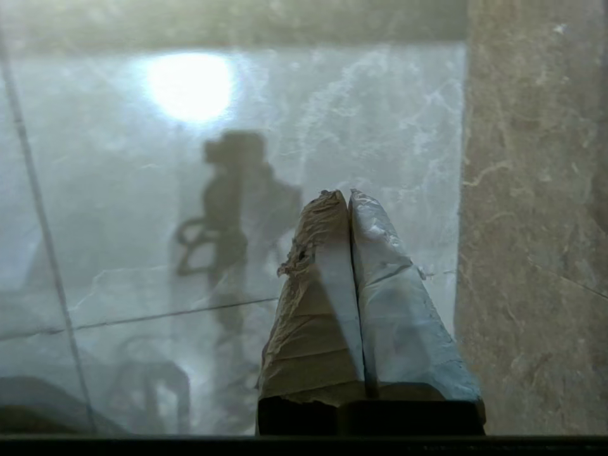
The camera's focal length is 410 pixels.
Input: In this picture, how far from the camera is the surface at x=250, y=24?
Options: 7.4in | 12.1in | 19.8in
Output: 19.8in
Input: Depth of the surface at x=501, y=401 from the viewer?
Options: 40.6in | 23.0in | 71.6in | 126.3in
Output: 23.0in
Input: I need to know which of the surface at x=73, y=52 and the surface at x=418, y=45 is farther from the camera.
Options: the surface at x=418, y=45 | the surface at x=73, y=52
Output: the surface at x=418, y=45
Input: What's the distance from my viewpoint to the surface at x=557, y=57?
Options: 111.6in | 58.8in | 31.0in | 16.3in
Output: 16.3in
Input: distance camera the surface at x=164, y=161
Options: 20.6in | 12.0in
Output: 20.6in
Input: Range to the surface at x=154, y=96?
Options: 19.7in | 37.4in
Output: 19.7in
